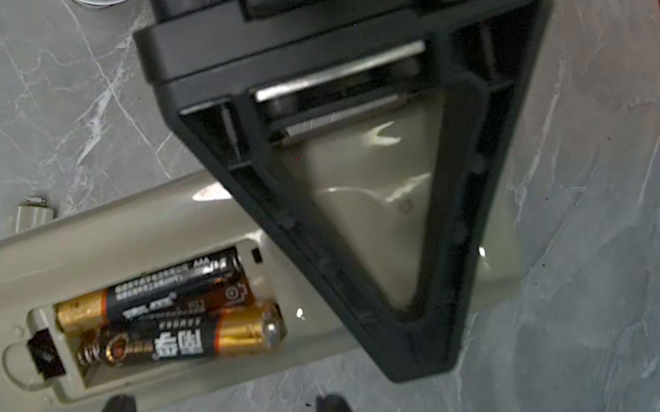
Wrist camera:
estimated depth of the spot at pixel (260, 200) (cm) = 10.4
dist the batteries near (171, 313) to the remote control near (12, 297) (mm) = 37
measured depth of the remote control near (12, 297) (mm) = 124
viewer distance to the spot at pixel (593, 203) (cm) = 55.0
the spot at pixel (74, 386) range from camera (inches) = 5.2
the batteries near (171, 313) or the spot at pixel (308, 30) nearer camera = spot at pixel (308, 30)
